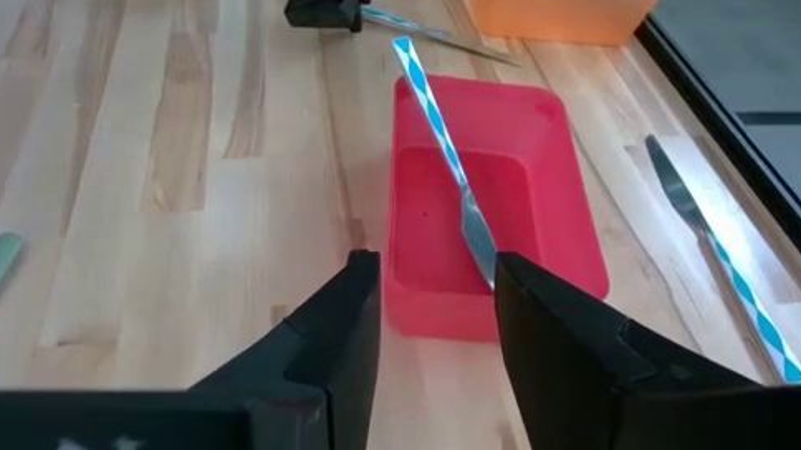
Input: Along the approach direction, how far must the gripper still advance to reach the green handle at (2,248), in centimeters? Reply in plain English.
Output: Along where the gripper points, the separation between its tips and the green handle at (2,248) is 20.1 centimeters.
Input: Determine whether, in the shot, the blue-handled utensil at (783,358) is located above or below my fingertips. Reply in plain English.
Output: The blue-handled utensil at (783,358) appears below the fingertips in the shot.
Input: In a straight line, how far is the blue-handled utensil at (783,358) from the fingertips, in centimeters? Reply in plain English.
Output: The gap between the jaw tips and the blue-handled utensil at (783,358) is about 34.5 centimeters.
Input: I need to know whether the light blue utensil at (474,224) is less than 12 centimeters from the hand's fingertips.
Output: No
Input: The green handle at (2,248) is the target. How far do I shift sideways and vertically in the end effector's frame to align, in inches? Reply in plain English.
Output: Aligning the claw with the green handle at (2,248) in the gripper's frame takes 10.1 inches left and 3.8 inches down.
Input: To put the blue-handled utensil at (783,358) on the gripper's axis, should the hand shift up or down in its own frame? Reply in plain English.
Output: In the gripper frame, the vertical direction toward the blue-handled utensil at (783,358) is down.
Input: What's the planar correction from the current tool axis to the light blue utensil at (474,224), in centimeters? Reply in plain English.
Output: In the gripper's own frame, pointing the fingers straight at the light blue utensil at (474,224) calls for a shift of 3.9 centimeters right and 9.4 centimeters down.
